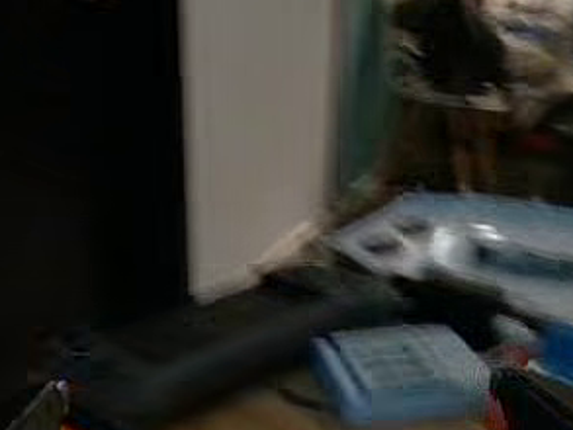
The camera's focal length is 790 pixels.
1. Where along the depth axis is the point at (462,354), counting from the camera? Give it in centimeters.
47.8 cm.
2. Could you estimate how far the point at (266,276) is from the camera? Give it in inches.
Looks like 20.8 in.
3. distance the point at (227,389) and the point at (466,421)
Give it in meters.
My estimate is 0.134 m.
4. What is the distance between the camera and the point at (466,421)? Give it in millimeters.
Somewhere near 443 mm.
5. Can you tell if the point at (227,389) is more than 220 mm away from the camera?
Yep.
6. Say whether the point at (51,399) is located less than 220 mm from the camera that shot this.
Yep.
